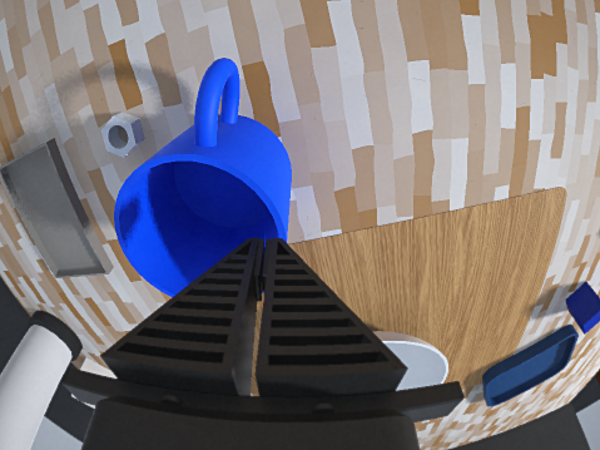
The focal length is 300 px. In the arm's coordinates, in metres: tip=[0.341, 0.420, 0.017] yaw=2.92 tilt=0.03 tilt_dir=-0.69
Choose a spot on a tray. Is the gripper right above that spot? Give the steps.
Tray: at (54, 213)
Spot straight below the gripper: (279, 170)
Gap right in the image ≈ -0.208 m
Gap up in the image ≈ -0.035 m
Image right, in the arm's axes = (cos(yaw), sin(yaw)) = (cos(2.92), sin(2.92)) = (-0.976, 0.220)
Image up, in the arm's axes = (-sin(yaw), cos(yaw)) = (-0.220, -0.976)
Move = gap right · image right + gap up · image up = -0.208 · (-0.976, 0.220) + (-0.035) · (-0.220, -0.976) = (0.211, -0.012) m
Goal = tip + move = (0.341, 0.420) + (0.211, -0.012) = (0.552, 0.408) m
Length of the move = √(0.211² + (-0.012)²) = 0.211 m
Lined up (within 0.02 m)? 0.211 ≥ 0.02, so no
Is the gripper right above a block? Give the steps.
Block: at (585, 307)
Spot straight below the gripper: (279, 170)
Gap right in the image ≈ 0.366 m
Gap up in the image ≈ -0.134 m
Image right, in the arm's axes = (cos(yaw), sin(yaw)) = (cos(2.92), sin(2.92)) = (-0.976, 0.220)
Image up, in the arm's axes = (-sin(yaw), cos(yaw)) = (-0.220, -0.976)
Move = gap right · image right + gap up · image up = 0.366 · (-0.976, 0.220) + (-0.134) · (-0.220, -0.976) = (-0.328, 0.211) m
Goal = tip + move = (0.341, 0.420) + (-0.328, 0.211) = (0.013, 0.631) m
Length of the move = √((-0.328)² + 0.211²) = 0.390 m
Lined up (within 0.02 m)? 0.390 ≥ 0.02, so no
